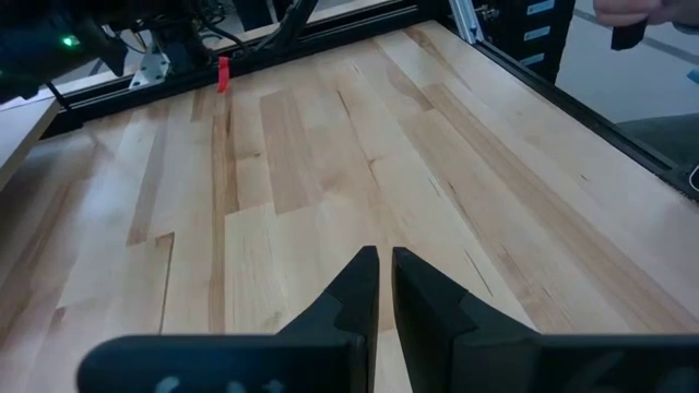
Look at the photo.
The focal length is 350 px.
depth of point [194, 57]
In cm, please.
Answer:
approx. 49.1 cm
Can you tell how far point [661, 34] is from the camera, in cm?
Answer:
approx. 195.4 cm
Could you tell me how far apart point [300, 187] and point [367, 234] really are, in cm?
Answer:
approx. 8.4 cm
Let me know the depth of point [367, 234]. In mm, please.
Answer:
approx. 264 mm
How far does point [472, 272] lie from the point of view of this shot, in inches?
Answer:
approx. 9.0 in
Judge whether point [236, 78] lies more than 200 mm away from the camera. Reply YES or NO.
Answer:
YES
